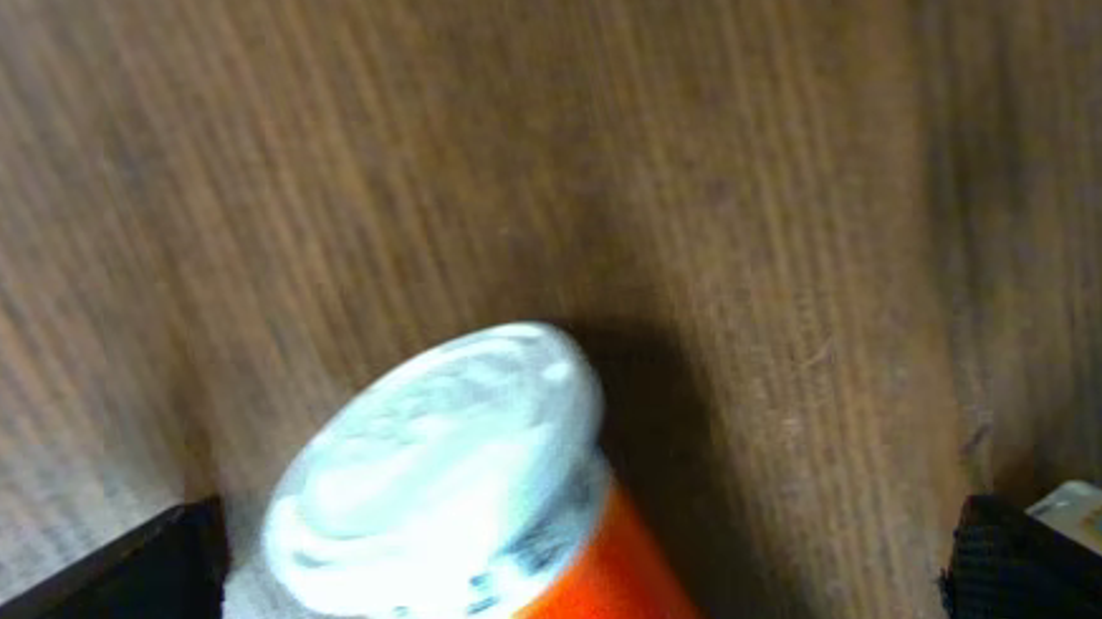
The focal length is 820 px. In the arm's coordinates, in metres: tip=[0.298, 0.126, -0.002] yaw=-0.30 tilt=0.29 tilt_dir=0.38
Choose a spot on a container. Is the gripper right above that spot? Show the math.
Container: pixel (451, 529)
Going straight down, the gripper lands at: (583, 545)
Offset right in the image ~ -0.016 m
Offset up in the image ~ 0.010 m
Image right, in the arm's axes = (cos(yaw), sin(yaw)) = (cos(-0.30), sin(-0.30)) = (0.955, -0.296)
Image up, in the arm's axes = (-sin(yaw), cos(yaw)) = (0.296, 0.955)
Move = offset right * image right + offset up * image up = -0.016 * (0.955, -0.296) + 0.010 * (0.296, 0.955) = (-0.012, 0.014) m
Target = tip + move = (0.298, 0.126) + (-0.012, 0.014) = (0.286, 0.140) m
Distance to move = sqrt((-0.012)**2 + 0.014**2) = 0.018 m
Lined up (within 0.02 m)? 0.018 < 0.02, so yes
